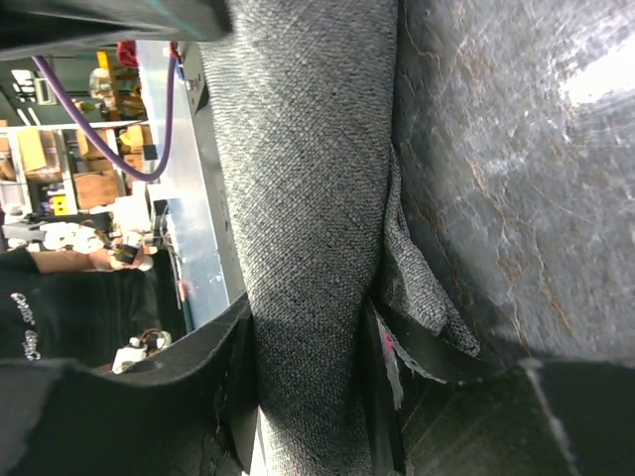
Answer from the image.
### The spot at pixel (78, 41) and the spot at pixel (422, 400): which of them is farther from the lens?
The spot at pixel (78, 41) is deeper.

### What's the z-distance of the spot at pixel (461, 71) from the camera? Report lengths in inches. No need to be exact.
Depth: 4 in.

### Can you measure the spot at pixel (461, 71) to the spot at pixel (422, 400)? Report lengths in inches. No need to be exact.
Straight line: 3 in.

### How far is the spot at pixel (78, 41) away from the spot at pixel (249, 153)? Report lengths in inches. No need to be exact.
Just about 2 in.

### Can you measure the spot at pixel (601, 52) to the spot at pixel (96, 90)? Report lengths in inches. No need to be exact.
They're about 204 in apart.

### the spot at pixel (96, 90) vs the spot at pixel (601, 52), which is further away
The spot at pixel (96, 90).

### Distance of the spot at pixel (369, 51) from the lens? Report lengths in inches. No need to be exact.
Estimated at 4 in.

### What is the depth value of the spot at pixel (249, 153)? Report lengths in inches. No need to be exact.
Estimated at 4 in.

